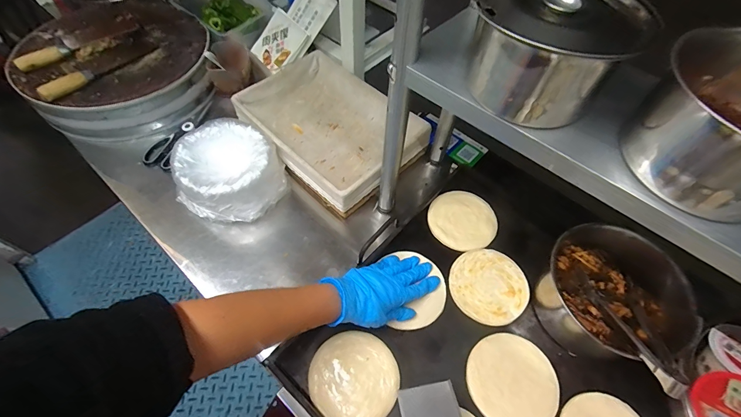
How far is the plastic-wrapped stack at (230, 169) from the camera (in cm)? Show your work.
Edge pixels: (171, 172), (286, 173)
Physical size ≈ 21.1 cm
Apparent size = sqrt((286 - 171)^2 + (173 - 172)^2) = 115 px
Focal length ≈ 340 px
Depth = focal length * physical size / apparent size = 340 * 21.1 / 115 = 62.4 cm
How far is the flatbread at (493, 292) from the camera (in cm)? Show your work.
Edge pixels: (448, 287), (529, 287)
Physical size ≈ 13.2 cm
Apparent size = 529 - 448 = 81 px
Depth = focal length * physical size / apparent size = 340 * 13.2 / 81 = 55.4 cm
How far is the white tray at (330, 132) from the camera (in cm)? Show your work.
Edge pixels: (257, 82), (377, 188)
Physical size ≈ 33.6 cm
Apparent size = sqrt((377 - 257)^2 + (188 - 82)^2) = 160 px
Depth = focal length * physical size / apparent size = 340 * 33.6 / 160 = 71.4 cm
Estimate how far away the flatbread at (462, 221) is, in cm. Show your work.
Edge pixels: (427, 221), (497, 221)
Physical size ≈ 12.8 cm
Apparent size = 497 - 427 = 70 px
Depth = focal length * physical size / apparent size = 340 * 12.8 / 70 = 62.2 cm
